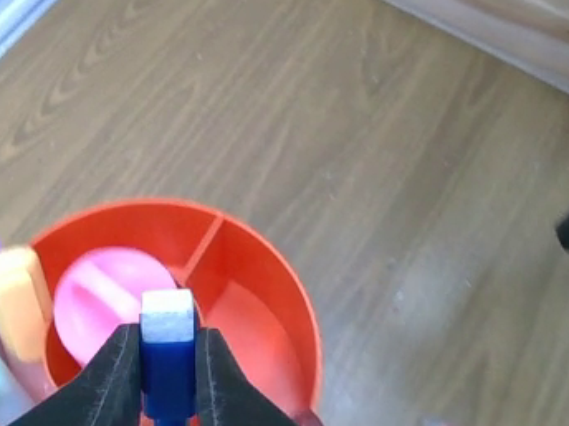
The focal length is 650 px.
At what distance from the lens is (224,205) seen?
39.9 cm

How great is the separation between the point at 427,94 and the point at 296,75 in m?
0.086

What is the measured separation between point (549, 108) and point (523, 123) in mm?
21

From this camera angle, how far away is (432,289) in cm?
37.4

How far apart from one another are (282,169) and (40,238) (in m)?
0.174

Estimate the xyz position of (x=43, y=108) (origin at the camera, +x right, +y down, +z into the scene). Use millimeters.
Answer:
(-166, -73, 434)

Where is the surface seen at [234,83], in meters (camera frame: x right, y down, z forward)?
(-0.035, -0.087, 0.445)

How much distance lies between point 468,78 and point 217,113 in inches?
6.50

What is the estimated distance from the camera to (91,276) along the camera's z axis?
20.0 cm

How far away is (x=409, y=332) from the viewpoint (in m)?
0.362

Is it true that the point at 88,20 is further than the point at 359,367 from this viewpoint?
Yes

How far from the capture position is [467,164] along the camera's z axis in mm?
415

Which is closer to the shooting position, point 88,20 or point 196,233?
point 196,233

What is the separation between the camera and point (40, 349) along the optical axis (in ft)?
0.808

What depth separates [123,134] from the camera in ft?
1.390

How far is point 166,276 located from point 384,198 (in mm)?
215

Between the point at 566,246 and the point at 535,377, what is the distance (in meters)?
0.122

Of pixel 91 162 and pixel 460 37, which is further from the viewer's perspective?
pixel 460 37

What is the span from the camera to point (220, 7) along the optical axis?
478 mm

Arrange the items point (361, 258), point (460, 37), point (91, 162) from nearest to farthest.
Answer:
1. point (361, 258)
2. point (91, 162)
3. point (460, 37)

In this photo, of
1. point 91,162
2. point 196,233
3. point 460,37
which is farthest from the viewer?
point 460,37

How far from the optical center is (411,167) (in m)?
0.413

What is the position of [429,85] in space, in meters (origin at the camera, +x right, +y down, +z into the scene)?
(0.092, -0.083, 0.444)
